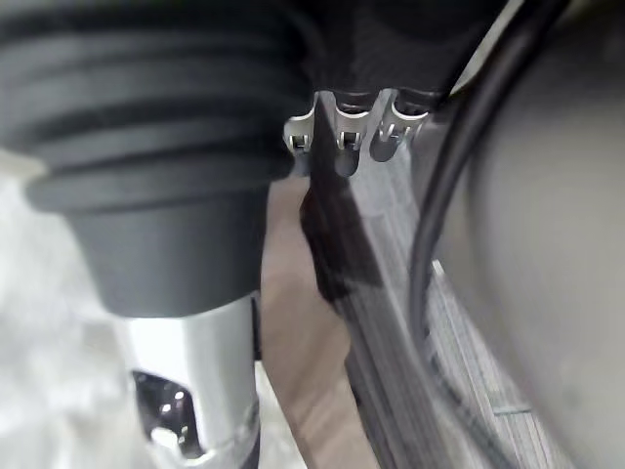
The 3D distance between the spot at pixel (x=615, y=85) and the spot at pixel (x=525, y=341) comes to 8.8 cm.
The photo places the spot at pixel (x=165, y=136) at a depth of 5.0 cm.
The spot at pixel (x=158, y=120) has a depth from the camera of 4.9 cm.
